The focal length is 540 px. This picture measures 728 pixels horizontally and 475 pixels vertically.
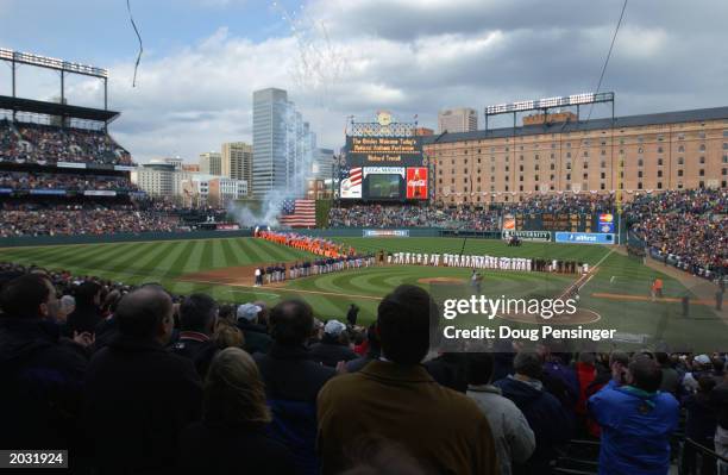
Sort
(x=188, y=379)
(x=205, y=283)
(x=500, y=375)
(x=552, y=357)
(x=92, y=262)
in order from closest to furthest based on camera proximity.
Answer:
(x=188, y=379)
(x=500, y=375)
(x=552, y=357)
(x=205, y=283)
(x=92, y=262)

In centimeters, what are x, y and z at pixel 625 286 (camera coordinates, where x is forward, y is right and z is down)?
(1533, 741, 138)

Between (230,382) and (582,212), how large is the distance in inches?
2658

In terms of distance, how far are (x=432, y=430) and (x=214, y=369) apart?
120 centimetres

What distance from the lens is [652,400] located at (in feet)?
15.1

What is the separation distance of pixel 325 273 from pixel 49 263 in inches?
724

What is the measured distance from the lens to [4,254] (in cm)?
4150

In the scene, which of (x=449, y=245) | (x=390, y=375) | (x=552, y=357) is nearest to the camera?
(x=390, y=375)

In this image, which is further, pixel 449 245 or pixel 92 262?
pixel 449 245

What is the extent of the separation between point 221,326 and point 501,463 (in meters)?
2.85

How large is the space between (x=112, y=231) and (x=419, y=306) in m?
62.2

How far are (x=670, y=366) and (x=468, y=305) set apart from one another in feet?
12.1

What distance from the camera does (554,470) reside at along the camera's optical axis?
19.3ft

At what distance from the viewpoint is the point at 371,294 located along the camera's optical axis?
26.4m

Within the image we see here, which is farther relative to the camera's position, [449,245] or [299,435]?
[449,245]

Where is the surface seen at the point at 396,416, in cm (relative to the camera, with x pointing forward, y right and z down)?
(244, 15, 81)

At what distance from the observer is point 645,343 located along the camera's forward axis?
955 cm

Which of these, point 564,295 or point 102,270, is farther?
point 102,270

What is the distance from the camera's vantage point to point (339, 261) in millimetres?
36312

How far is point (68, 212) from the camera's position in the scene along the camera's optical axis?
61.9 m

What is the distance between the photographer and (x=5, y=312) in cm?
400

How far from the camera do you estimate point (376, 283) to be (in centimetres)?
3009

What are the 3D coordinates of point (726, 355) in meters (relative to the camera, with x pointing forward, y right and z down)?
(11.82, 7.93, 2.58)
